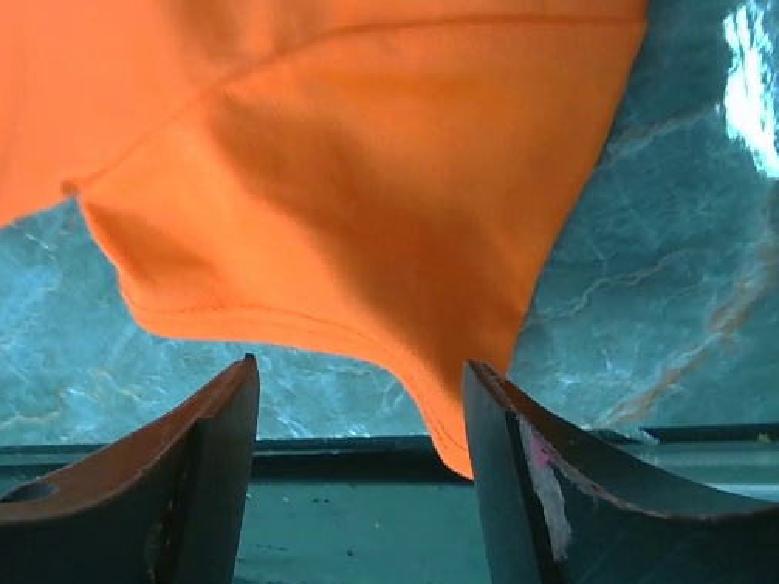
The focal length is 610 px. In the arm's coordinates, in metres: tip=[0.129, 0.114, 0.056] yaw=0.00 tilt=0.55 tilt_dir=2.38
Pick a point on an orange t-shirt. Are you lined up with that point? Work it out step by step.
Orange t-shirt: pixel (324, 124)
Spot straight below the gripper: (387, 332)
Offset right in the picture ≈ -0.025 m
Offset up in the picture ≈ 0.050 m
Picture right, in the arm's axes = (cos(yaw), sin(yaw)) = (cos(0.00), sin(0.00)) = (1.000, 0.000)
Picture up, in the arm's axes = (-sin(yaw), cos(yaw)) = (0.000, 1.000)
Move = offset right × picture right + offset up × picture up = -0.025 × (1.000, 0.000) + 0.050 × (0.000, 1.000) = (-0.025, 0.050) m
Goal = tip + move = (0.129, 0.114) + (-0.025, 0.050) = (0.104, 0.164) m
Length of the move = √((-0.025)² + 0.050²) = 0.056 m
Lined up (within 0.02 m)? 0.056 ≥ 0.02, so no
